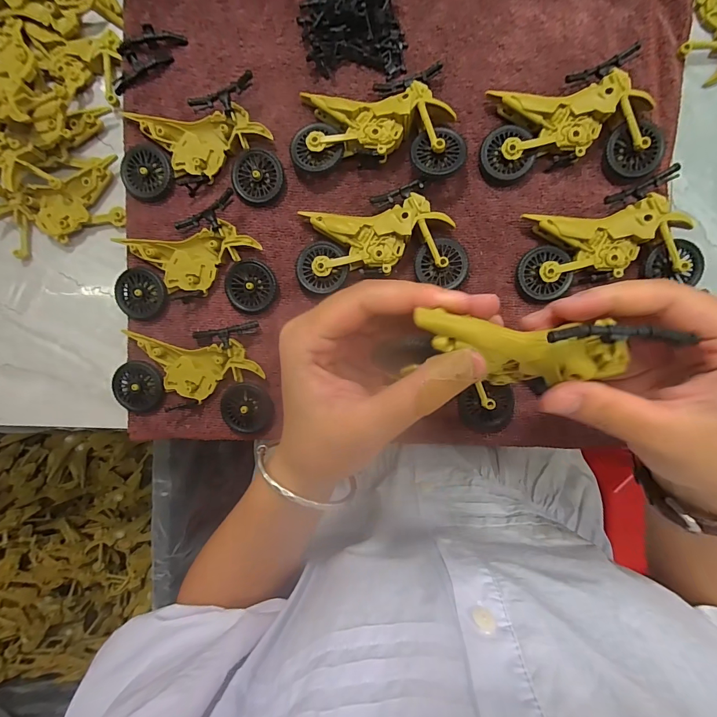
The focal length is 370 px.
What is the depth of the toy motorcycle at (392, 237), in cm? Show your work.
Edge pixels: (297, 262), (467, 254)
Physical span ≈ 11.9 cm
Span in the image = √((467 - 297)² + (262 - 254)²) = 170 px
Distance = focal length · physical span / span in the image = 370 · 11.9 / 170 = 25.9 cm
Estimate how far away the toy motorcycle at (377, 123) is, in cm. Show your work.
Edge pixels: (290, 143), (466, 148)
Physical span ≈ 12.2 cm
Span in the image = √((466 - 290)² + (148 - 143)²) = 176 px
Distance = focal length · physical span / span in the image = 370 · 12.2 / 176 = 25.6 cm
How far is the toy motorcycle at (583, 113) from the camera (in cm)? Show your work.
Edge pixels: (479, 148), (665, 146)
Physical span ≈ 12.5 cm
Span in the image = √((665 - 479)² + (148 - 146)²) = 186 px
Distance = focal length · physical span / span in the image = 370 · 12.5 / 186 = 24.9 cm
